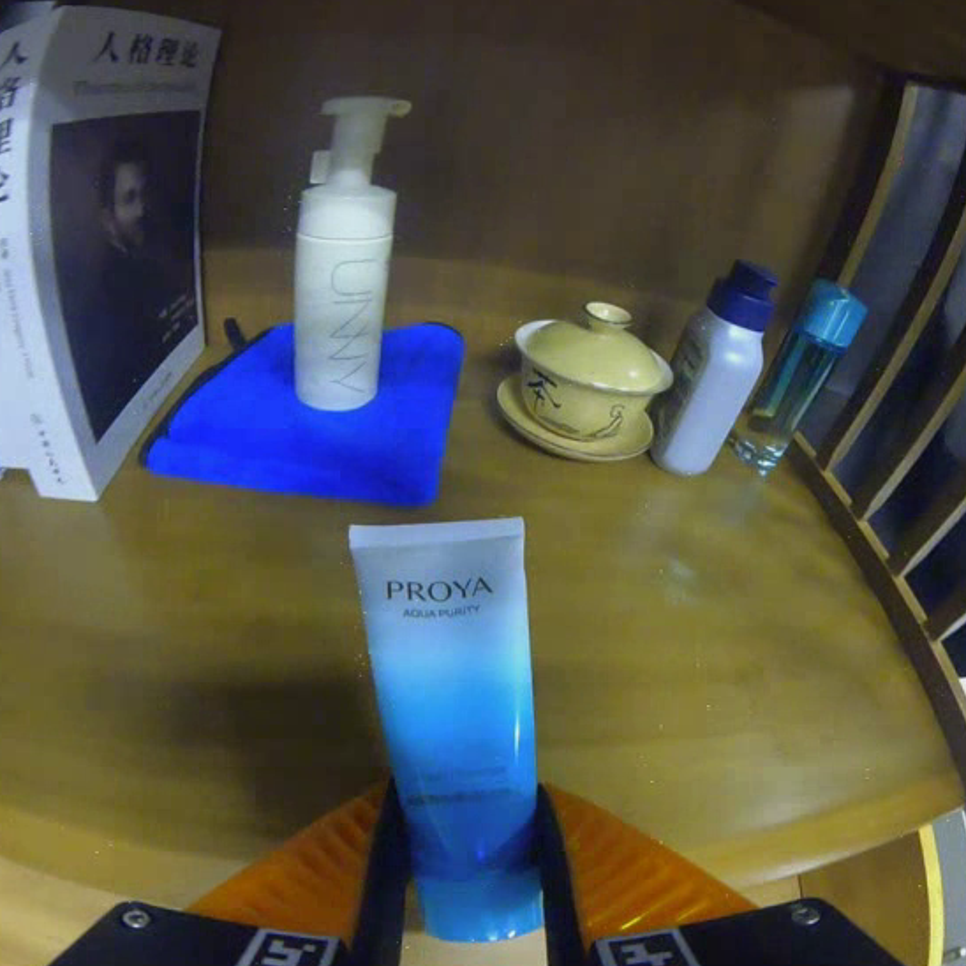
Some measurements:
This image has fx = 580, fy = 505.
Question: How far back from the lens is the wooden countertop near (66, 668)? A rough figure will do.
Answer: 17 centimeters.

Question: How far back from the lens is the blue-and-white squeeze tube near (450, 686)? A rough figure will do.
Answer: 12 centimeters.

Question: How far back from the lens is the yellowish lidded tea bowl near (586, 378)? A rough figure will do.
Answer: 25 centimeters.

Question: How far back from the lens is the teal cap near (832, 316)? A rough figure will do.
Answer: 24 centimeters.

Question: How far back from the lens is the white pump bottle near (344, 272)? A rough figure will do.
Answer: 21 centimeters.

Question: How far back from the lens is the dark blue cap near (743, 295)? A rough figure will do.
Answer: 22 centimeters.

